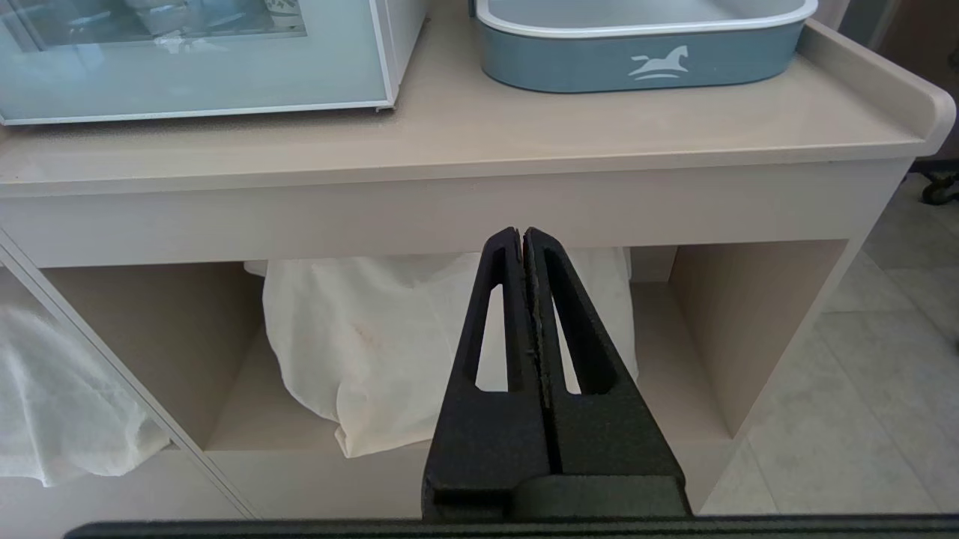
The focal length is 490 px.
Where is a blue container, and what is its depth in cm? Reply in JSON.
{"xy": [564, 46], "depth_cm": 45.7}
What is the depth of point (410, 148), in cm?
42.0
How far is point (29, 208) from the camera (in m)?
0.434
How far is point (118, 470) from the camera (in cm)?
76.2
